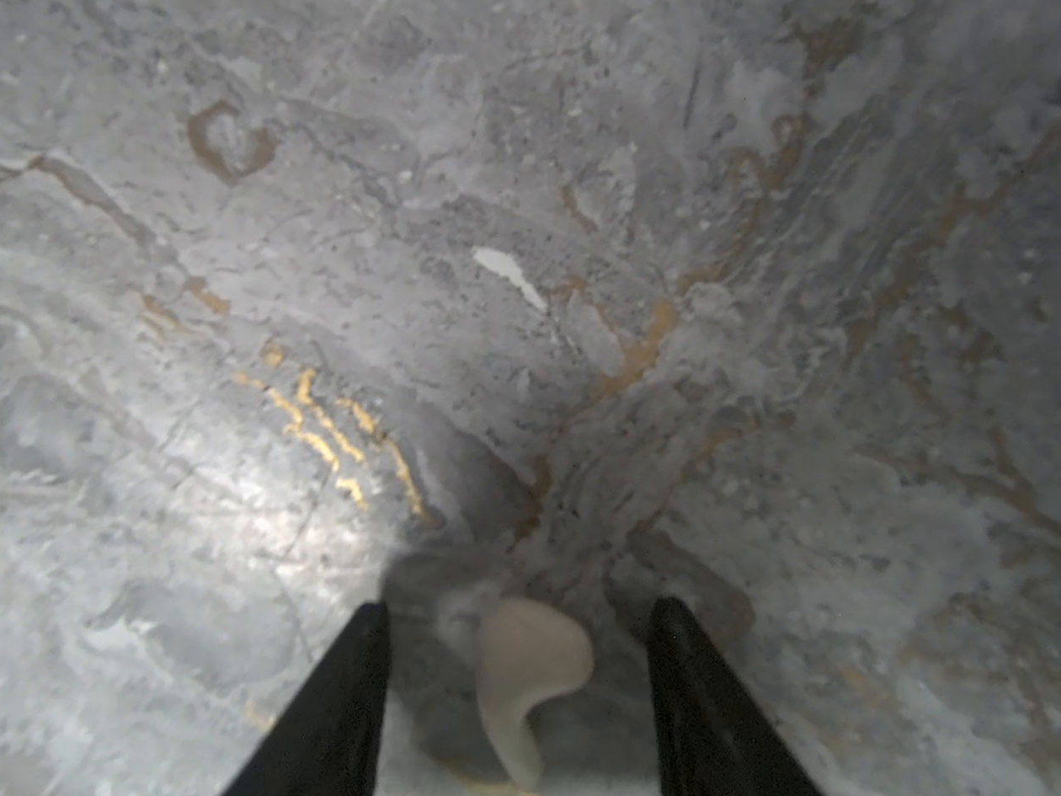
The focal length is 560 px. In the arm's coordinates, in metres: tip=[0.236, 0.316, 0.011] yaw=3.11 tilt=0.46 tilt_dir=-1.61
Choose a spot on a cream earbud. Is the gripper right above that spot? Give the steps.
Cream earbud: at (525, 670)
Going straight down, the gripper lands at: (526, 632)
Offset right in the picture: about 0.000 m
Offset up in the picture: about -0.006 m
Picture right, in the arm's axes = (cos(yaw), sin(yaw)) = (cos(3.11), sin(3.11)) = (-1.000, 0.032)
Picture up, in the arm's axes = (-sin(yaw), cos(yaw)) = (-0.032, -1.000)
Move = offset right * picture right + offset up * picture up = 0.000 * (-1.000, 0.032) + (-0.006) * (-0.032, -1.000) = (0.000, 0.006) m
Goal = tip + move = (0.236, 0.316) + (0.000, 0.006) = (0.236, 0.322) m
Length of the move = sqrt(0.000^2 + 0.006^2) = 0.006 m
Lined up (within 0.02 m)? 0.006 < 0.02, so yes
